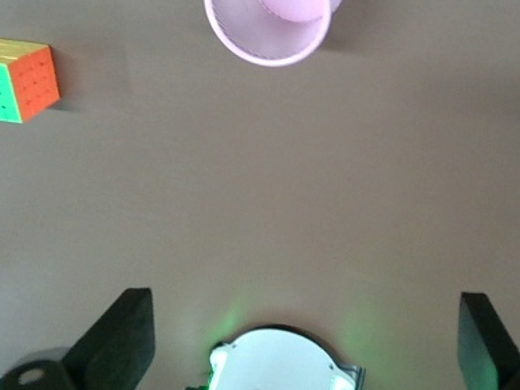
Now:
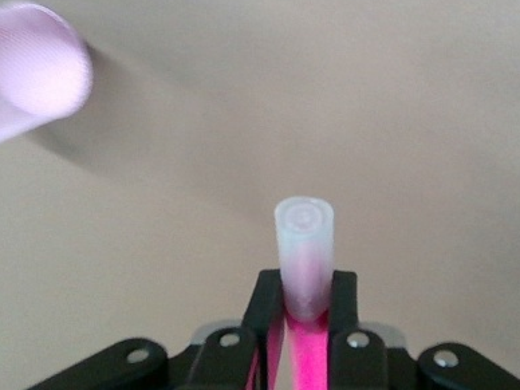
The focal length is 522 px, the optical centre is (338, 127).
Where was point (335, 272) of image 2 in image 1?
on the gripper
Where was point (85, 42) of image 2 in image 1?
out of view
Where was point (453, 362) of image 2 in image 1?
on the gripper
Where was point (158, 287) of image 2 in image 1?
[442, 132]
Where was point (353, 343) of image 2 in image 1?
on the gripper
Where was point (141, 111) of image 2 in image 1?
out of view
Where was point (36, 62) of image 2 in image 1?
out of view
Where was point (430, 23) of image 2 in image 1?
out of view
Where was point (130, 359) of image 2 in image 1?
on the gripper
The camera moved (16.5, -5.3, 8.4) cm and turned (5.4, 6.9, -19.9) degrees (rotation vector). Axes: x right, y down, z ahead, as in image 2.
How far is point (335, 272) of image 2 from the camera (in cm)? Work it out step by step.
Same point in image 1: it moves with the camera, so can't triangulate
Depth ≈ 16.0 cm
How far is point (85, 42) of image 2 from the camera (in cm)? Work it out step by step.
Same point in image 1: out of view, so can't triangulate
Depth ≈ 35.2 cm
